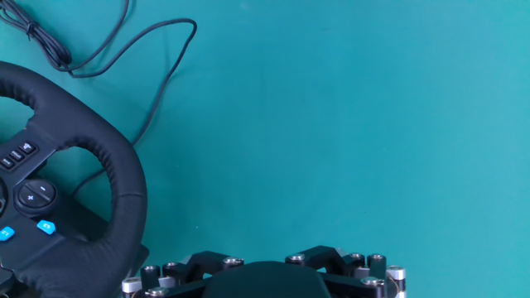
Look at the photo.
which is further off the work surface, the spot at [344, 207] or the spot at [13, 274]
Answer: The spot at [13, 274]
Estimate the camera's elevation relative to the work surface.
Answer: 44.7 centimeters
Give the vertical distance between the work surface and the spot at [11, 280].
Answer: 17.8 centimeters
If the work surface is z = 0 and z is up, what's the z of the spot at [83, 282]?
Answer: 16.6 centimeters
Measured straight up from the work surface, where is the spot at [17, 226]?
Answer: 15.9 centimeters
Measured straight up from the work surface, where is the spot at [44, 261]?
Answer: 16.5 centimeters
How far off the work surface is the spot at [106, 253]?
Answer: 15.2 centimeters
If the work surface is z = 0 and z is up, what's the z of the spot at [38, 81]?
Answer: 9.5 centimeters
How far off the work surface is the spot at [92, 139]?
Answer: 10.3 centimeters
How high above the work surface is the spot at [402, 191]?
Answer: 0.0 centimeters
